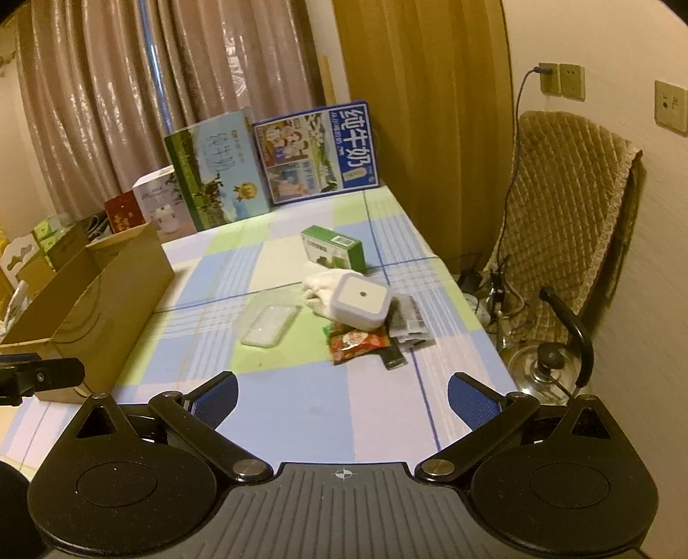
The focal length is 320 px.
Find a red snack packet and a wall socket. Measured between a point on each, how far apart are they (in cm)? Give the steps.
Red snack packet: pixel (352, 344), depth ≈ 36.2 cm
Wall socket: pixel (572, 74), depth ≈ 47.5 cm
Difference in the image plane ≈ 79.2 cm
Depth difference = 47.5 − 36.2 = 11.3 cm
Straight-line distance = √(difference in the image plane² + depth difference²) = √(79.2² + 11.3²) = 80.0 cm
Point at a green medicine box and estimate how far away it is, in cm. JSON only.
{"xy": [330, 249], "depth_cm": 48.8}
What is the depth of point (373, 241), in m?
0.573
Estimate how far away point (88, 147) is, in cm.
125.8
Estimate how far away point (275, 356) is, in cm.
39.0
